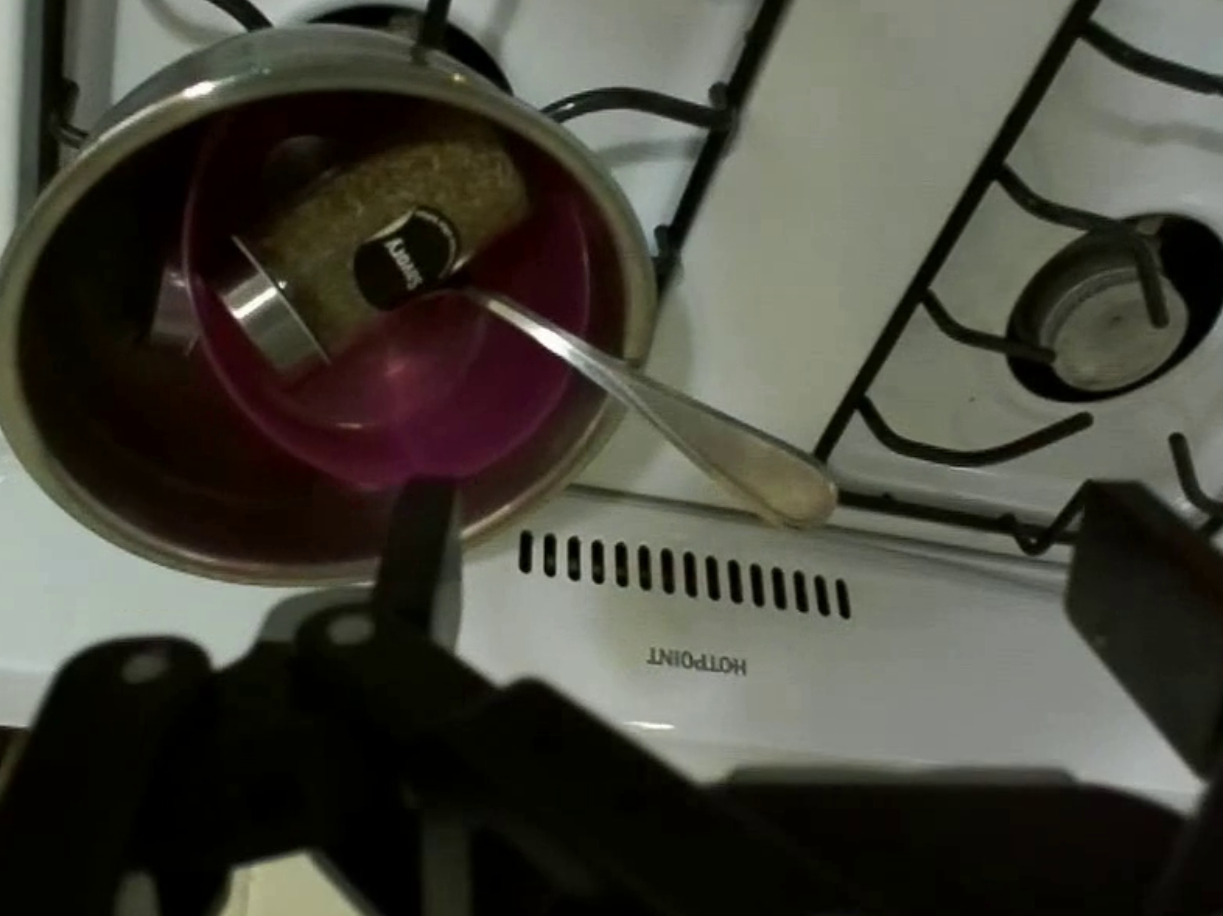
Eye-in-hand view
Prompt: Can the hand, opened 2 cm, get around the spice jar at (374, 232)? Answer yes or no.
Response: No.

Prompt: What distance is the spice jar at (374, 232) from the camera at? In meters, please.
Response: About 0.305 m from the camera.

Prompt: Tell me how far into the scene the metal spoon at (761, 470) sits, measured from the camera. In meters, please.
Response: It's roughly 0.324 m from the lens.

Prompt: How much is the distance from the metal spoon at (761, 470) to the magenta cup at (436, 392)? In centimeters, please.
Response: I'd say 10.4 cm.

